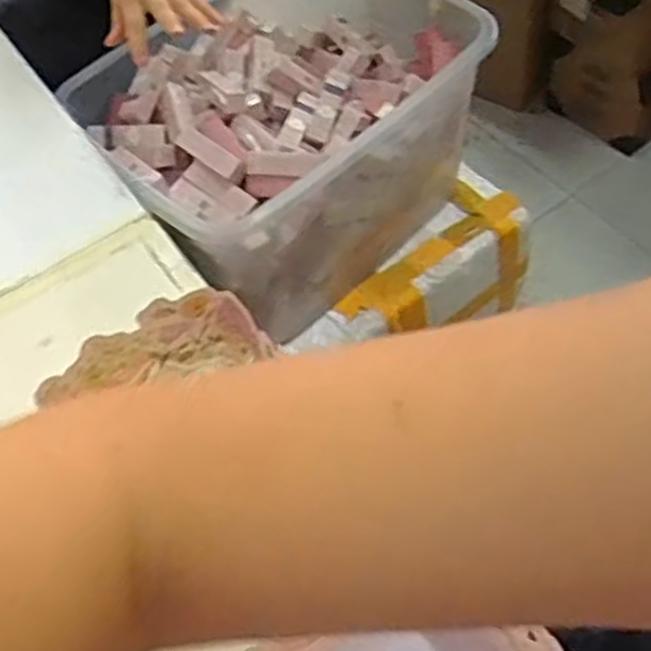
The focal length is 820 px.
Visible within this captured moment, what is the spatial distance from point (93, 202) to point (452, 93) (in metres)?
0.55

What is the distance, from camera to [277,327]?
1274 millimetres

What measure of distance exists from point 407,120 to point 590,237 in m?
0.66

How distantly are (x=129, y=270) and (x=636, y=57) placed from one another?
123.3 cm

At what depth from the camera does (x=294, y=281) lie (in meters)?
1.21

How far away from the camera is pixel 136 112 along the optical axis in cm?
119.8

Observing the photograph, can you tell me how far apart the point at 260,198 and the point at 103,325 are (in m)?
0.35

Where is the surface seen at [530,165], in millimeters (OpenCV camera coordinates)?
(475, -371, 1874)

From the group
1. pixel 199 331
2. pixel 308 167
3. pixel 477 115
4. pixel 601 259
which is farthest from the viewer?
pixel 477 115

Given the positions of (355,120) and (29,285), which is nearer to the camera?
(29,285)

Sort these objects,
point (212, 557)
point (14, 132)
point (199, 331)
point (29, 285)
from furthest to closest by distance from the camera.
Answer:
1. point (14, 132)
2. point (29, 285)
3. point (199, 331)
4. point (212, 557)

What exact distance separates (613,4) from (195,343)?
1.22 meters

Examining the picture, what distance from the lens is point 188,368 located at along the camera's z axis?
719 mm

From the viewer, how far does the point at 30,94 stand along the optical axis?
3.414ft

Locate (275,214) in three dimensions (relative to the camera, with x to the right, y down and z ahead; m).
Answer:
(-0.067, -0.148, 1.087)

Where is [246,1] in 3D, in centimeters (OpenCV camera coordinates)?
(-14.3, -58.3, 142.8)

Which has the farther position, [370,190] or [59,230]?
[370,190]

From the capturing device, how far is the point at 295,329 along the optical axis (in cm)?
130.6

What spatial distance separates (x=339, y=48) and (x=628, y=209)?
0.83m

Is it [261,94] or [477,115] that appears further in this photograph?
[477,115]

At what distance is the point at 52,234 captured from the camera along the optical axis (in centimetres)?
90.5

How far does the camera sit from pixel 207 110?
120.4 centimetres

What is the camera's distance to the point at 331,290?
51.05 inches
